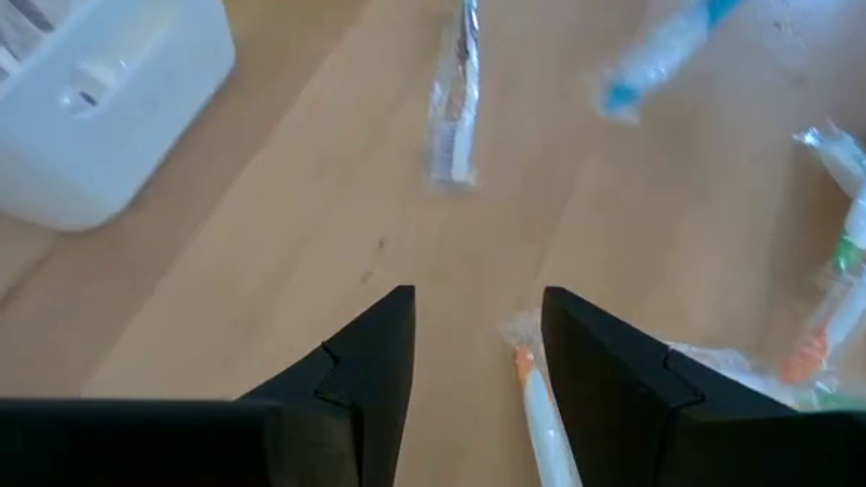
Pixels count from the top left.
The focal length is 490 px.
In the gripper's forward direction, the gap from the tips to the white bin at <61, 144> measures 63 millimeters.
Distance from the claw tips to the toothbrush at <453, 112> is estimated at 149 millimeters.
Measured against the claw, the white bin at <61, 144> lies left.
